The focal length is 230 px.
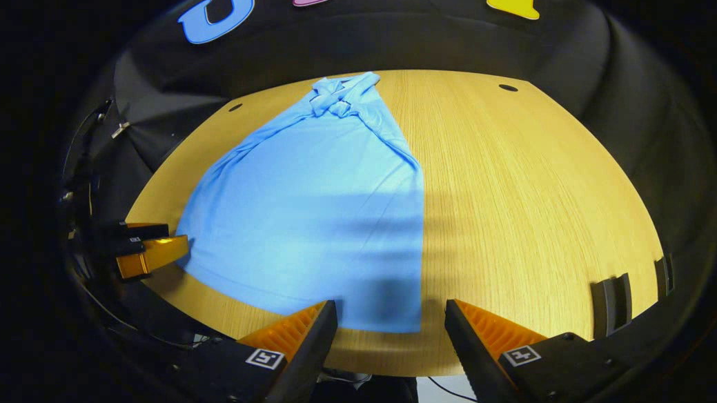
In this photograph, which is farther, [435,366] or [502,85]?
[502,85]

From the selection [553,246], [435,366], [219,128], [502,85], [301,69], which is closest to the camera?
[435,366]

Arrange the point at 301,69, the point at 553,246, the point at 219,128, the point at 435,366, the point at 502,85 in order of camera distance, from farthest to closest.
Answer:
the point at 301,69
the point at 219,128
the point at 502,85
the point at 553,246
the point at 435,366

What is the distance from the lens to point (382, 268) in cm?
16.9

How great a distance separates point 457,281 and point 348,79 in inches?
23.39

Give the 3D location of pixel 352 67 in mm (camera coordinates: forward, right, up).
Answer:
(579, -35, 477)

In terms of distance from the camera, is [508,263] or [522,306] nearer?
[522,306]

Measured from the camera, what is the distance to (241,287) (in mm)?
177

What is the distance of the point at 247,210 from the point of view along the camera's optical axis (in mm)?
243

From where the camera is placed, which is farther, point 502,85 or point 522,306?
point 502,85

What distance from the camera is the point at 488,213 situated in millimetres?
181

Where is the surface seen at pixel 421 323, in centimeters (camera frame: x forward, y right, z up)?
(13.2, 4.3, -10.1)

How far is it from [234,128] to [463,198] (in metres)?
0.528

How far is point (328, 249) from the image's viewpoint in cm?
19.0

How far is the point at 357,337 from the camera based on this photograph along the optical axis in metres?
0.135

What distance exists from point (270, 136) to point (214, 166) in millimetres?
115

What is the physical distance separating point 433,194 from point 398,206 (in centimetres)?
3.8

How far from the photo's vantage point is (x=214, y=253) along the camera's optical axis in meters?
0.209

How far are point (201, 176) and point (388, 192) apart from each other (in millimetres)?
350

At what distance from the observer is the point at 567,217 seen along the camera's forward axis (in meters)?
0.154

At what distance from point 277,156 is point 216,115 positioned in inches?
22.63

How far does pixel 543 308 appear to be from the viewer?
109 mm

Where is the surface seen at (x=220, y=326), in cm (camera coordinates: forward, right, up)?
(15.0, -14.2, -13.4)
